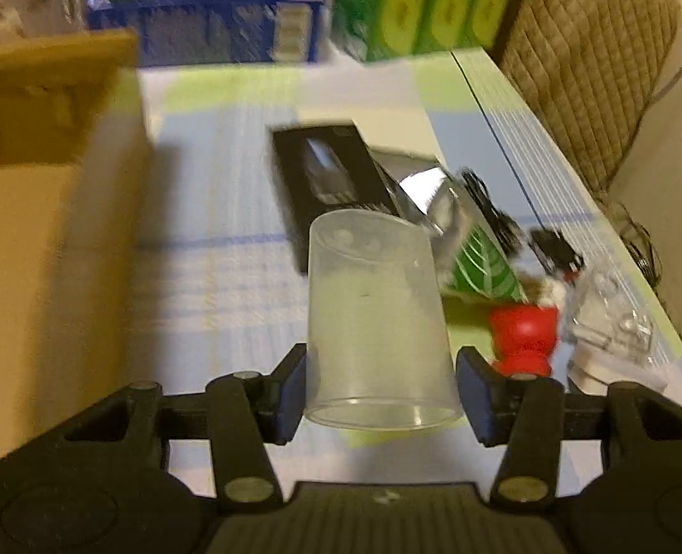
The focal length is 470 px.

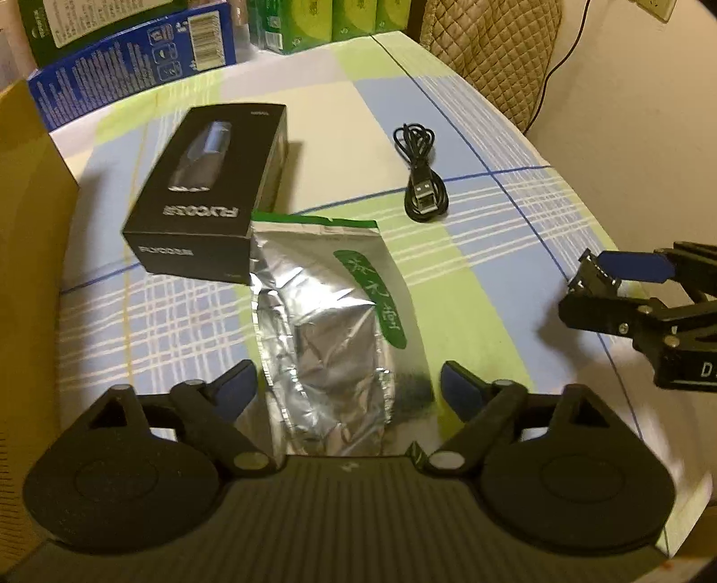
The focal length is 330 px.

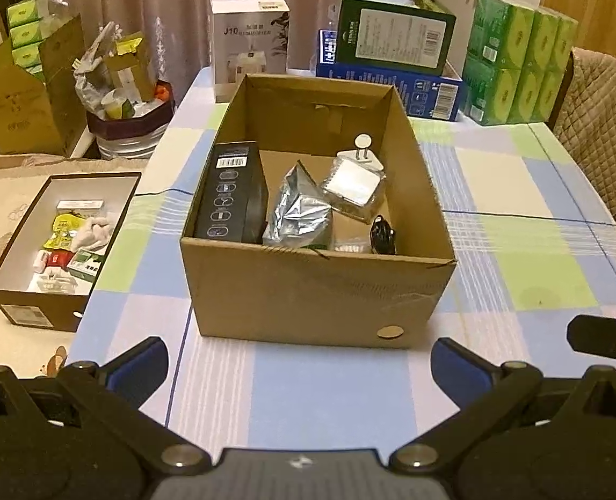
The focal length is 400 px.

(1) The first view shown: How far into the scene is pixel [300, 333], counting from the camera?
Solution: ~12.7 in
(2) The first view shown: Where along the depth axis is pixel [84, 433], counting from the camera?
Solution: ~3.0 in
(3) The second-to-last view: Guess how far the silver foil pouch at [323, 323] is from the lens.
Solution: ~5.2 in
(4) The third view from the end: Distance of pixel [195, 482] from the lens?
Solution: ~9.9 in
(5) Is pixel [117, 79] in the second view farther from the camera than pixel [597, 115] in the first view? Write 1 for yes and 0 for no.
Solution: 0
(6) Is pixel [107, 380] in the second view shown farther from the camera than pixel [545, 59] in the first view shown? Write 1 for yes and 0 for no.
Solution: 0
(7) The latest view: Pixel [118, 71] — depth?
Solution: ~40.4 in
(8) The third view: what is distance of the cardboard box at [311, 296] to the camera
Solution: ~12.6 in
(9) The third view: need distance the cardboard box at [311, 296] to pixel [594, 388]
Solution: ~10.1 in
